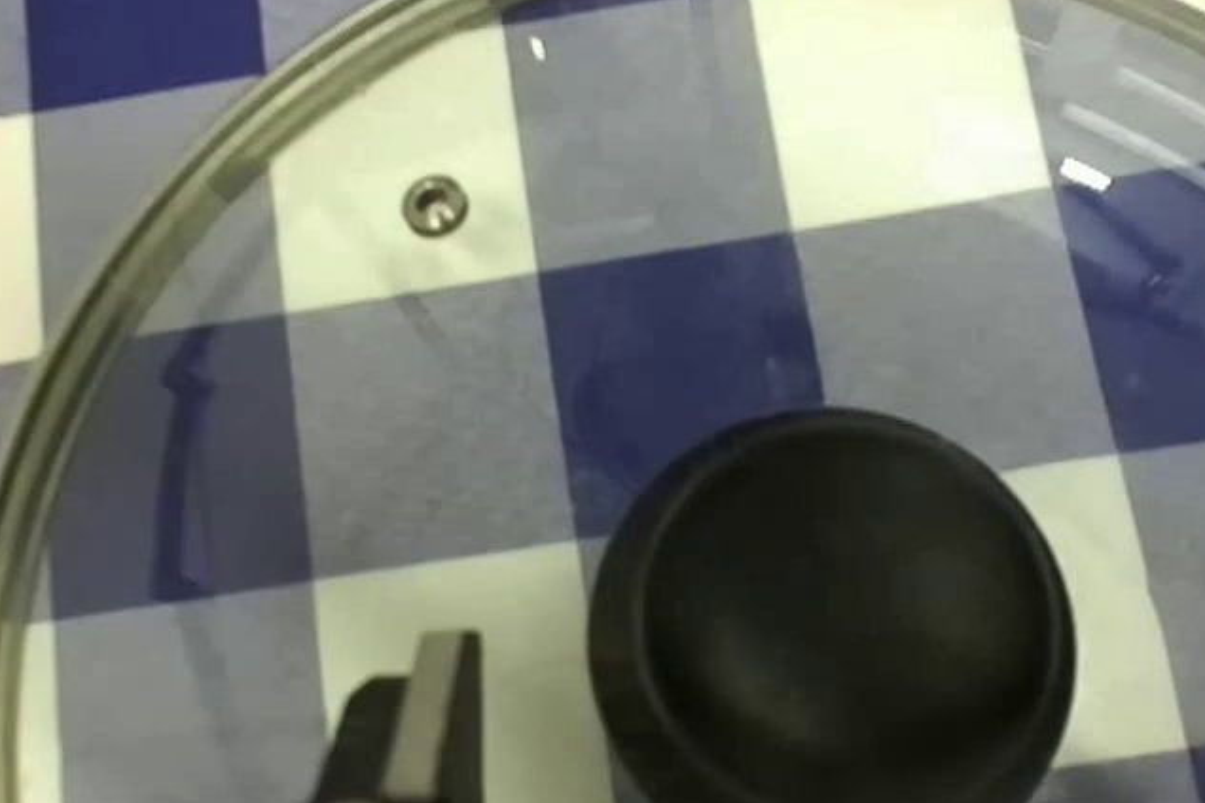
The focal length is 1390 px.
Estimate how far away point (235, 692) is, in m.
0.21
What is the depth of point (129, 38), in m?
0.23
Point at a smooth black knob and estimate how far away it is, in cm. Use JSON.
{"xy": [838, 629], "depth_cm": 15.1}
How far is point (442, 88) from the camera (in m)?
0.23
